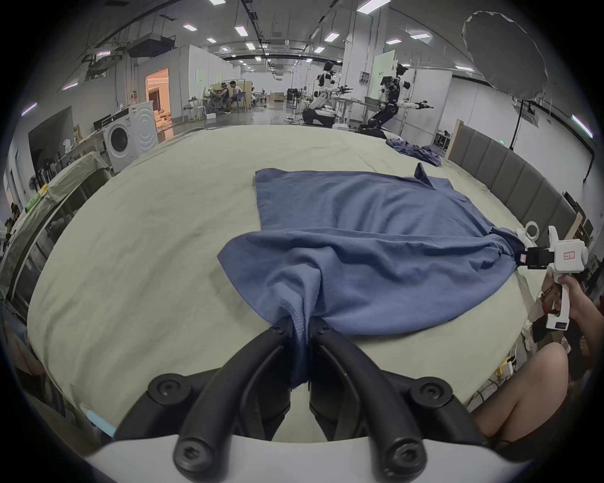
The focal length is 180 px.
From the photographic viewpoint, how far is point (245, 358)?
0.07 m

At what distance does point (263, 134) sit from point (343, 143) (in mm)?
318

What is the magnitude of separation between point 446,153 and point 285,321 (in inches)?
68.20

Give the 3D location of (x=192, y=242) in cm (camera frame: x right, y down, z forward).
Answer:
(-13.5, 0.0, 19.5)

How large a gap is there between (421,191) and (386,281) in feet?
1.03

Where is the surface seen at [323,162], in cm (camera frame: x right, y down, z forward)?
(5.3, -20.0, 41.8)

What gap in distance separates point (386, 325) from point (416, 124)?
3746 millimetres

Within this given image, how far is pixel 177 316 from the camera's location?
13.0cm

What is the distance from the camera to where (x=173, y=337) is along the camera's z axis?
0.12 metres

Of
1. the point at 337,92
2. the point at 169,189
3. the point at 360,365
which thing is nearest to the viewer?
the point at 360,365

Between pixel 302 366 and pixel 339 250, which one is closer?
pixel 302 366

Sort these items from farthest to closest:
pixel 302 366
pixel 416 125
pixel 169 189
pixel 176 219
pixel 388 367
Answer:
pixel 416 125 → pixel 169 189 → pixel 176 219 → pixel 388 367 → pixel 302 366

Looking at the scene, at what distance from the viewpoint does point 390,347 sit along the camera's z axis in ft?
0.43

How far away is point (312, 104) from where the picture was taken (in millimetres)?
3178

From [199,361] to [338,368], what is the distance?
114 mm

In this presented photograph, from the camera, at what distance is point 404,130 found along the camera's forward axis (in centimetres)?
274.5

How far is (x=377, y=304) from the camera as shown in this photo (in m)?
0.15

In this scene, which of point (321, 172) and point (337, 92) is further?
point (337, 92)

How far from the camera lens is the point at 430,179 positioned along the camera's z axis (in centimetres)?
44.9

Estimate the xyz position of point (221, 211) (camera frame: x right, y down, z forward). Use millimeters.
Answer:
(-118, -46, 243)

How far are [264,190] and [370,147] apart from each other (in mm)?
584

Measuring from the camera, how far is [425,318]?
14.3 cm

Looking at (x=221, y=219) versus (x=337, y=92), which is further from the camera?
(x=337, y=92)
